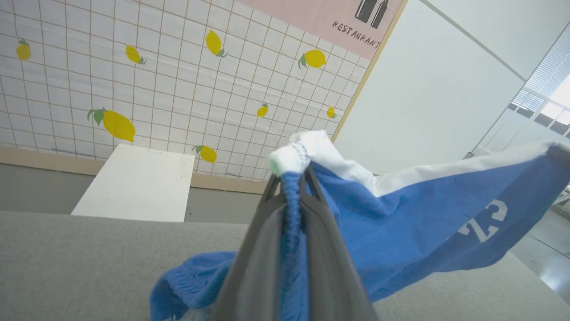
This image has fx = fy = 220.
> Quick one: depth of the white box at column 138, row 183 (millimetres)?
556
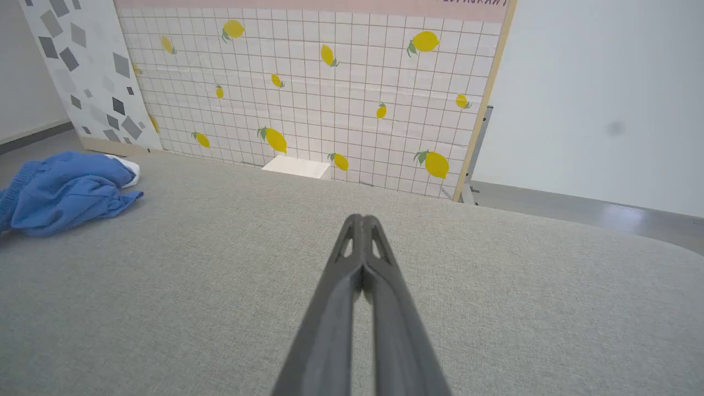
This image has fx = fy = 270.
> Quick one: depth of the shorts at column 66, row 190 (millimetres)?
313
